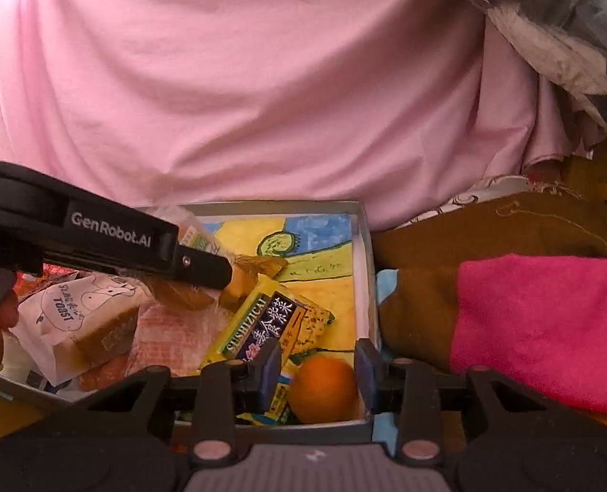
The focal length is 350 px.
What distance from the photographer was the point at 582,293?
0.117m

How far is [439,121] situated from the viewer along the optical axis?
0.333 metres

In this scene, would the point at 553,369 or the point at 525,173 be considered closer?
the point at 553,369

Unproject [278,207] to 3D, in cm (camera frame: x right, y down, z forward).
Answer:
(-2.5, -3.8, 35.4)

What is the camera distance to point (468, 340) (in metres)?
0.141

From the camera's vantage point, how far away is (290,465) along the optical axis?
5.1cm

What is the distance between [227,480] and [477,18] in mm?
474

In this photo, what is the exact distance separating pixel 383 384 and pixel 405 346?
86 mm

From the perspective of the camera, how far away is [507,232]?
19.8 cm

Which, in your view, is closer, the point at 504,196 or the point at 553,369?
the point at 553,369

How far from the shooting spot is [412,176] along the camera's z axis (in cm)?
32.7

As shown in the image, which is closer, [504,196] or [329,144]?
[504,196]

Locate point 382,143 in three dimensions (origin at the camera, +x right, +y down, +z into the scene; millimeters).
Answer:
(78, -102, 336)

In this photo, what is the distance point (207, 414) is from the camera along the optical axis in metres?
0.067

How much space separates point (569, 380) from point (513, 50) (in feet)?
1.159

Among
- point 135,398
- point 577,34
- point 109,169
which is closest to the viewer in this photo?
point 135,398

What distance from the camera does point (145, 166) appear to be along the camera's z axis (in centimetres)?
35.6

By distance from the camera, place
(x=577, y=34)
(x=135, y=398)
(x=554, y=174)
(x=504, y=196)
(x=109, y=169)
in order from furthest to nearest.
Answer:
(x=109, y=169) → (x=554, y=174) → (x=504, y=196) → (x=577, y=34) → (x=135, y=398)

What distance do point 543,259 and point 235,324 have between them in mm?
158

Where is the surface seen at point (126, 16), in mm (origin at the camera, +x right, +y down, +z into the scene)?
(-222, -287, 332)

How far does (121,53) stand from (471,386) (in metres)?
0.456

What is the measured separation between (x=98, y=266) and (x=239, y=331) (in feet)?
0.279

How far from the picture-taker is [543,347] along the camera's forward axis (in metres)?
0.117
